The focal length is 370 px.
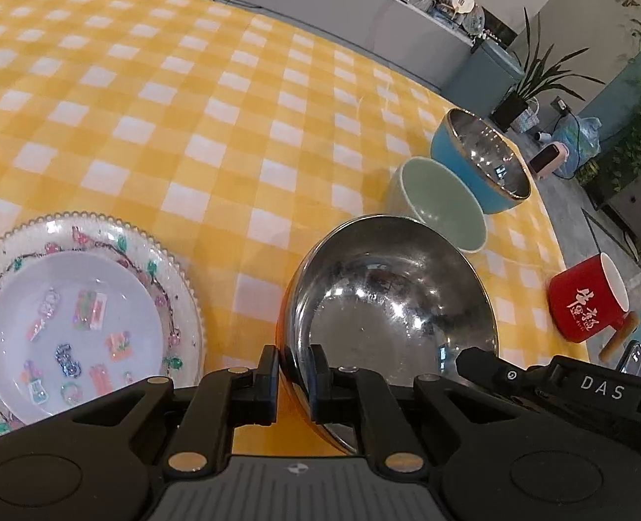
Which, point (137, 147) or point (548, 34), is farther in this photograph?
point (548, 34)

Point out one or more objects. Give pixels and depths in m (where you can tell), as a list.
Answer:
- yellow checked tablecloth (147, 84): 0.271 m
- green bowl (438, 200): 0.316 m
- orange steel-lined bowl (389, 302): 0.197 m
- red mug (589, 297): 0.327 m
- blue bowl (483, 159)

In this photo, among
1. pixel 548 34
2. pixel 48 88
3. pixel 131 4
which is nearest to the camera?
pixel 48 88

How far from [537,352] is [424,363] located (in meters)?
0.22

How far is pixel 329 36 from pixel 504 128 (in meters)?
1.04

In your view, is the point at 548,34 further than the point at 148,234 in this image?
Yes

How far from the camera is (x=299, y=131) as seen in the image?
12.67 inches

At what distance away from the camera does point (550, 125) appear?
1.92 meters

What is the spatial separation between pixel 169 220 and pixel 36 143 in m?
0.12

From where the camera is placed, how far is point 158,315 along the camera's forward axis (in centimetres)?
16.6

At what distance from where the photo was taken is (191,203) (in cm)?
23.5

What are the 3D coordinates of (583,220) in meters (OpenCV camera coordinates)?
(1.585, -0.245, 1.802)

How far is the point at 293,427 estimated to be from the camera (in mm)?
194

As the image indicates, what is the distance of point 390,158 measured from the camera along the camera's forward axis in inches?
14.43

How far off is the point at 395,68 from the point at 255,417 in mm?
1714

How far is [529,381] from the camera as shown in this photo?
0.14 m

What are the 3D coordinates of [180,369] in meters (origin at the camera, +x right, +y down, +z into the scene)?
(-0.069, 0.054, 0.169)

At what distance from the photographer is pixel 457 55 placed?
143.0 cm
